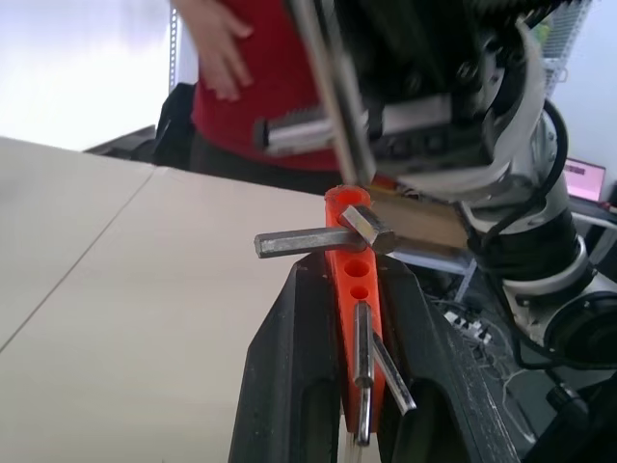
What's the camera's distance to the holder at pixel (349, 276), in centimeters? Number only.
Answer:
7.8
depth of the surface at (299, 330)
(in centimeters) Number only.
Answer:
6.5
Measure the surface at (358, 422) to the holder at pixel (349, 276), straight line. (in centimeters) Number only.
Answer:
2.8
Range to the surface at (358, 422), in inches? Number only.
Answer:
2.4
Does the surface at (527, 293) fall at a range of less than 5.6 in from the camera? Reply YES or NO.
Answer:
NO
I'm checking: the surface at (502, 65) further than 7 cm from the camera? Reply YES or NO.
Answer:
YES
